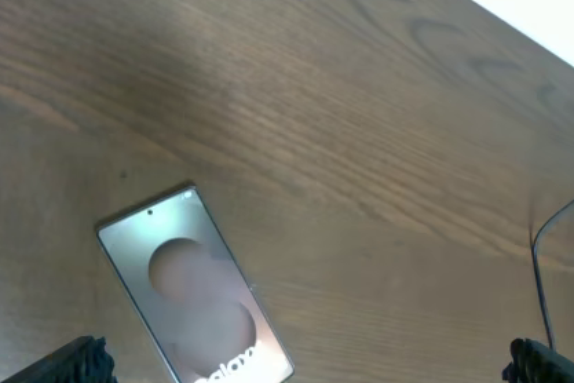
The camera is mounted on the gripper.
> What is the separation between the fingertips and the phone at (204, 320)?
9.5 in
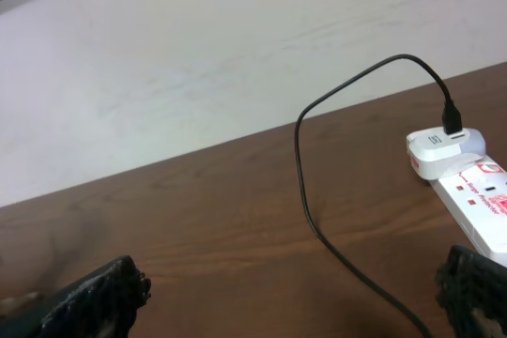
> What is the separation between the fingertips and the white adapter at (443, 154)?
10.4 in
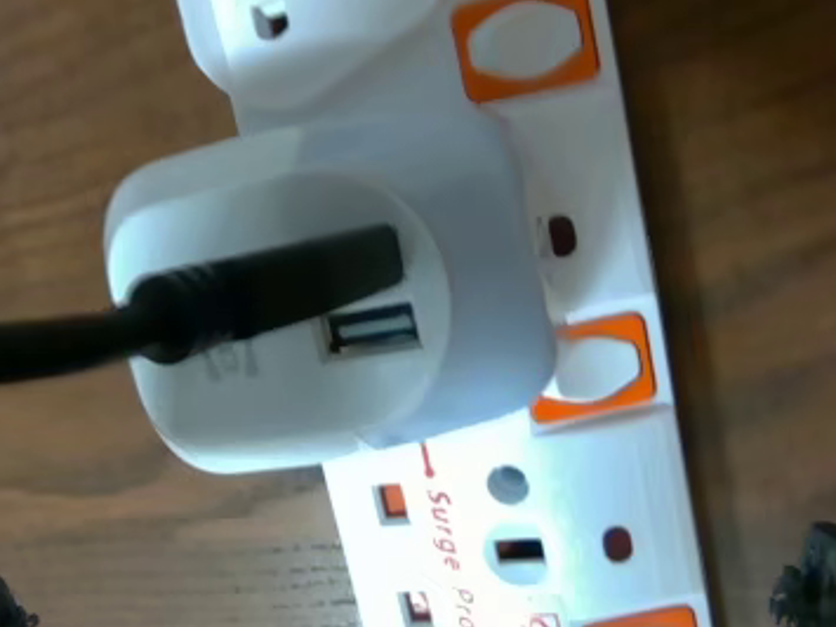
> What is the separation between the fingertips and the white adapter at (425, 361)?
1.3 in
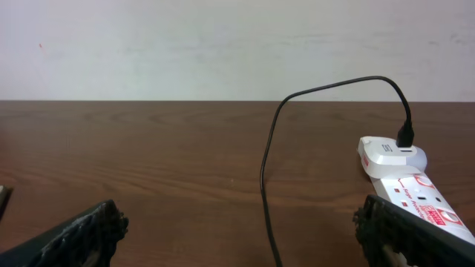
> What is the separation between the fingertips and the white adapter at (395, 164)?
11.2 in
